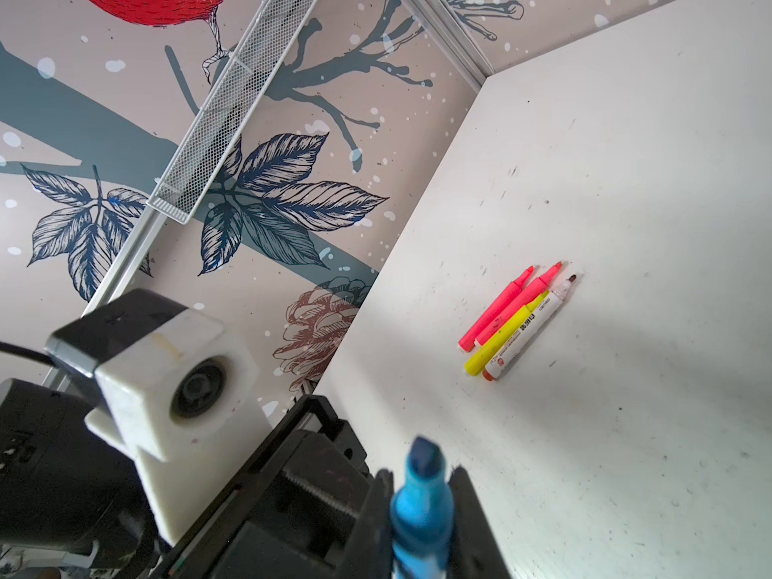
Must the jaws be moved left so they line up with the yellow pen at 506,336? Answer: No
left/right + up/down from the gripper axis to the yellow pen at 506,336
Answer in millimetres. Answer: right 93, then down 110
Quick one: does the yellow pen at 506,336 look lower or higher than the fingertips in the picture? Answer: Higher
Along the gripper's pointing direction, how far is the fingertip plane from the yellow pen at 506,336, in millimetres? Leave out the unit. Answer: 235
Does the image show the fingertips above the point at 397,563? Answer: Yes
